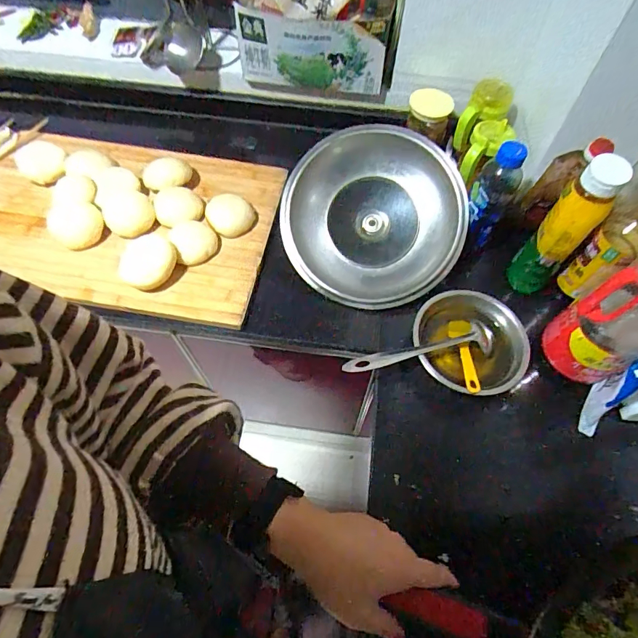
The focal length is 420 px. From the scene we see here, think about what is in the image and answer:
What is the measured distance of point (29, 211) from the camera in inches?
29.32

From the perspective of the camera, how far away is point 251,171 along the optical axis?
800 mm

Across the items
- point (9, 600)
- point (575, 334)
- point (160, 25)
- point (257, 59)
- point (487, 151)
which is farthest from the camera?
point (160, 25)

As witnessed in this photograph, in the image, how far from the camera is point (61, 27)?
0.87m

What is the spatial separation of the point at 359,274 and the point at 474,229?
201 mm

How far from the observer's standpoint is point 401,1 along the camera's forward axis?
27.24 inches

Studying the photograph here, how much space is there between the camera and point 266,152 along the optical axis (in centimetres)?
99.1

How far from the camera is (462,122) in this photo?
2.458ft

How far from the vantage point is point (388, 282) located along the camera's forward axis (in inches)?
27.29

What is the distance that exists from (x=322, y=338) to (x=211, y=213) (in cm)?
30.3

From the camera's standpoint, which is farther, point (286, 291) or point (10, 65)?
point (10, 65)

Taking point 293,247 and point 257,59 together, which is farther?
point 257,59

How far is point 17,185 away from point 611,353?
1.00 m

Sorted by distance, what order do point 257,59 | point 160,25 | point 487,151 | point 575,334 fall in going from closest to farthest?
point 575,334
point 487,151
point 257,59
point 160,25

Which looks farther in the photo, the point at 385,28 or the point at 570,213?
the point at 385,28

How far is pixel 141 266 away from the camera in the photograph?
0.68 meters

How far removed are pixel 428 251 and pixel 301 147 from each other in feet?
1.45

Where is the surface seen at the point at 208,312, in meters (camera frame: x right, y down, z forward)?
(-0.174, -0.011, 0.664)

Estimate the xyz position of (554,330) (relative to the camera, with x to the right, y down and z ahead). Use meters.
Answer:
(0.343, 0.017, 0.601)

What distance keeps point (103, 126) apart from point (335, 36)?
598 millimetres

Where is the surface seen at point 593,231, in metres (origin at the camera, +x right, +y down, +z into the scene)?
(0.391, -0.125, 0.586)

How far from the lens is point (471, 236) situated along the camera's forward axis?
68.9 centimetres

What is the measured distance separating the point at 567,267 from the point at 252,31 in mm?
666
